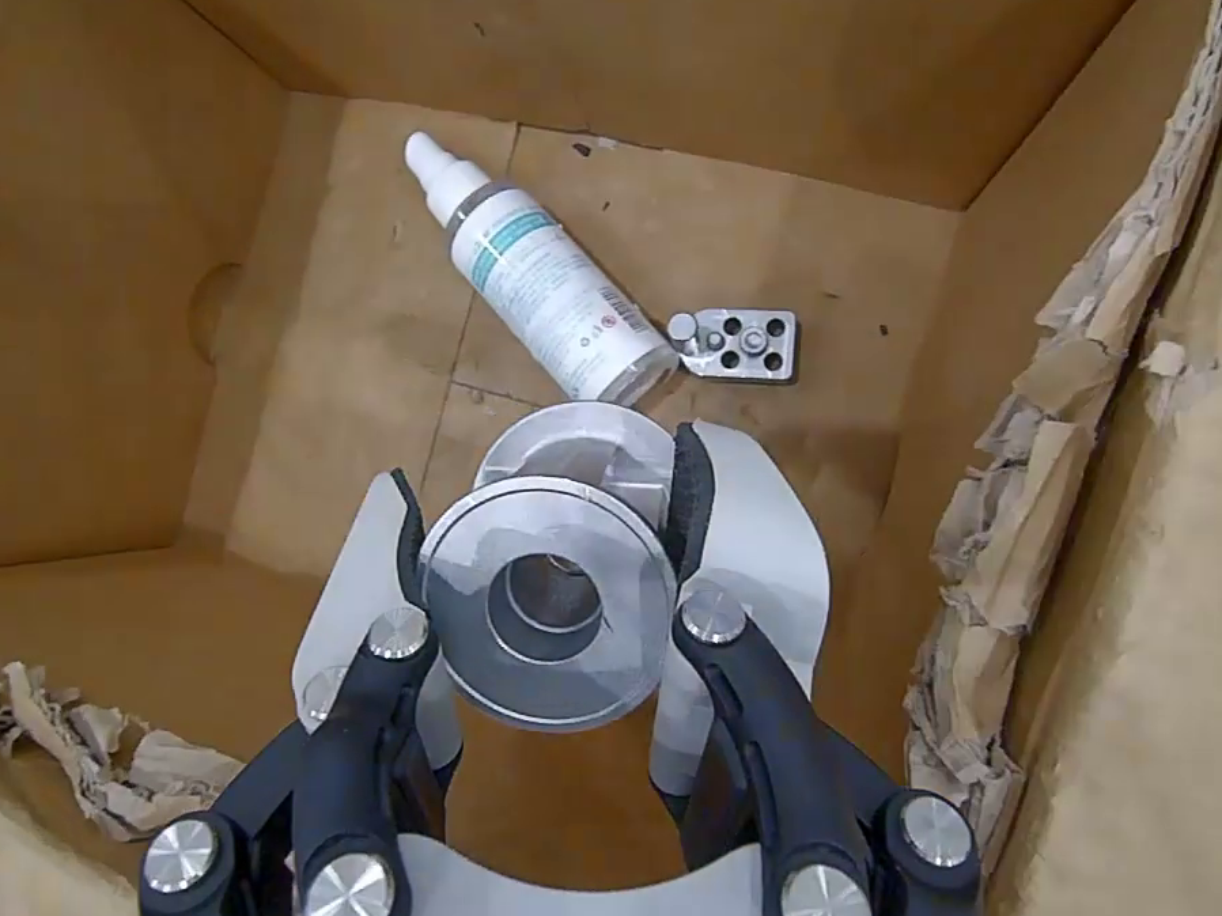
Question: Quick one: is the bottle at x=537, y=291 under 6 centimeters wide? Answer in JSON.
Answer: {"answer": true}

Question: Of the bottle at x=537, y=291 and the box at x=730, y=33, which lies nearer to the camera? Answer in JSON.
Answer: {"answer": "box"}

Question: Q: distance between the bottle at x=537, y=291 and the box at x=730, y=33? Answer in centimetres. Answer in JSON.
Answer: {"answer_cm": 10.1}

